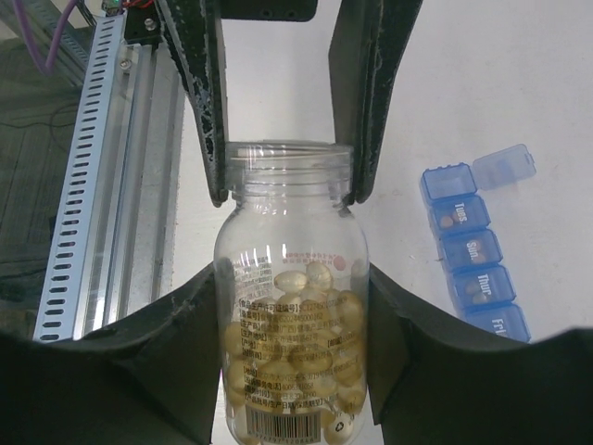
Can you tell how far the point at column 282, row 35 is from the camera? Answer in centimeters. Roughly is fine. Reply in plain English.
=> Estimated at 39 cm.
I wonder if the point at column 353, row 312 is further away from the camera than the point at column 94, row 38. Reply YES or NO.
=> NO
Of the point at column 72, row 82 and the point at column 460, row 344, which has the smaller depth? Reply in plain English.
=> The closer one is the point at column 460, row 344.
How far apart are the point at column 94, row 38 and the point at column 460, row 344 in real space, point to point? Answer in centimeters. Roughly is fine. Reply in plain English.
=> roughly 52 cm
The point at column 503, row 152 or the point at column 267, row 65: which one is farther away from the camera? Reply in plain English.
=> The point at column 267, row 65 is further.
Roughly how far is the point at column 353, row 312 from the point at column 267, row 65 in the actual scene? Answer in centimeters. Roughly is fine. Reply in plain English.
=> Roughly 34 cm in a straight line.
